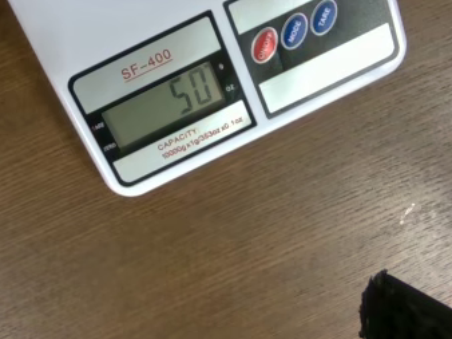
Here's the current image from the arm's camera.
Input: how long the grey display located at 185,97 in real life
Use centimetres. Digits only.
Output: 5.1
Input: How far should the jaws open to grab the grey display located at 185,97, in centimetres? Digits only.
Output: 1.7
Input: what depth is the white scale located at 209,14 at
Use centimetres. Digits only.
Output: 18.1
